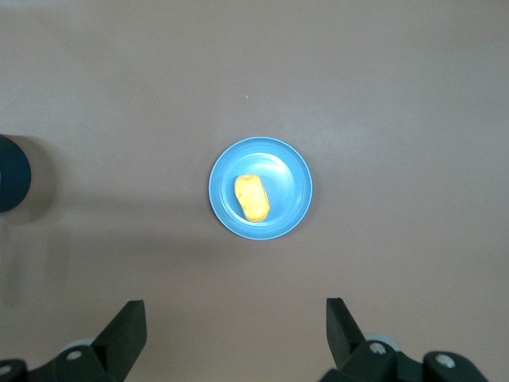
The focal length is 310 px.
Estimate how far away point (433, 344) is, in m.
0.631
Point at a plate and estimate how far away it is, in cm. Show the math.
Pixel: (266, 157)
Edges: (209, 188), (312, 188)
Apparent span = 312 - 209 = 103 px
Physical span ≈ 19.5 cm
Distance from the camera = focal length * physical span / apparent span = 310 * 19.5 / 103 = 58.7 cm
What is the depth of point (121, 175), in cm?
60.3
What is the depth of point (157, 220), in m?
0.611
